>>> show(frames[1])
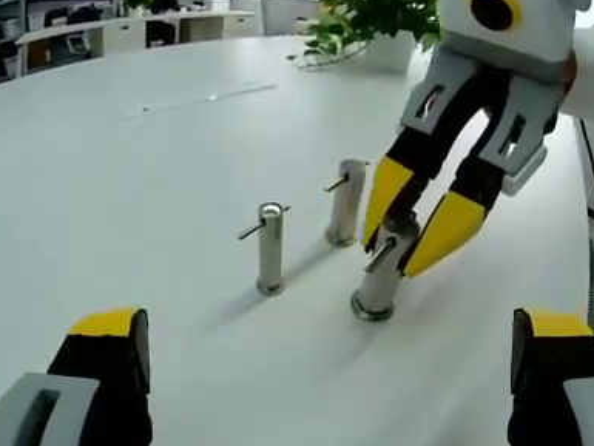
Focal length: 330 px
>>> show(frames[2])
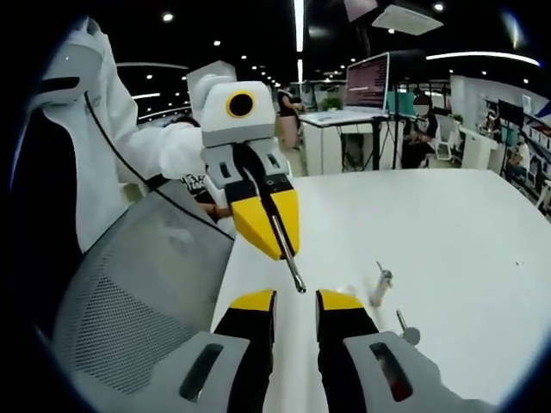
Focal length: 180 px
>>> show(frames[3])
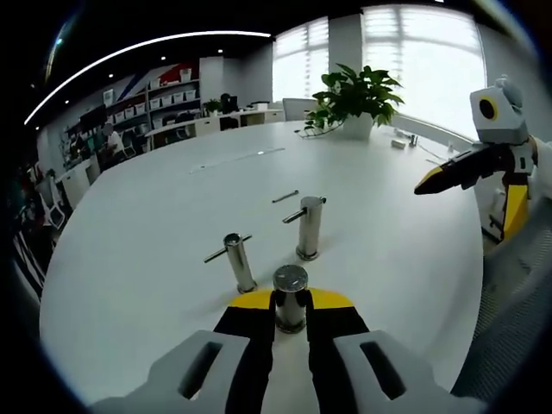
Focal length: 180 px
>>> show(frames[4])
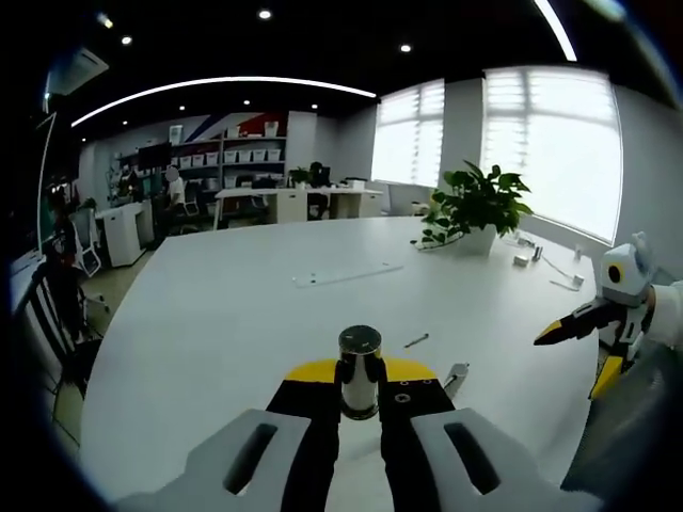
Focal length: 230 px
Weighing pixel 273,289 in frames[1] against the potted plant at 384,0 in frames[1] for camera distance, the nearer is pixel 273,289 in frames[1].
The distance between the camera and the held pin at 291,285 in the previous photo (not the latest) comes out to 96 mm.
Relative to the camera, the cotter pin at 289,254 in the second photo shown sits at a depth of 111 mm.
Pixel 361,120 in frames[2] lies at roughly 499 mm from the camera.
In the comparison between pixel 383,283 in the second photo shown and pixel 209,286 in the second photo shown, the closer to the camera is pixel 383,283 in the second photo shown.
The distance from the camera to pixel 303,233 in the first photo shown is 262 mm.
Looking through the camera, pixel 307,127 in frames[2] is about 2023 mm away.
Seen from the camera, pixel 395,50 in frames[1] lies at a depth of 765 mm.
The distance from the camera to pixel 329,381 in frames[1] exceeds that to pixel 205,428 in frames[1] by 28 mm.
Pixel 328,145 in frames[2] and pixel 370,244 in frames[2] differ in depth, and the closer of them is pixel 370,244 in frames[2].
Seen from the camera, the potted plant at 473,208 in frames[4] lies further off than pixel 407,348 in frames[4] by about 426 mm.
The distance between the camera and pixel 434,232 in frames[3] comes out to 214 mm.
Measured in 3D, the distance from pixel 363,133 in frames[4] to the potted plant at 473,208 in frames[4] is 4420 mm.
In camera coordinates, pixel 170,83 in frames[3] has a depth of 3196 mm.
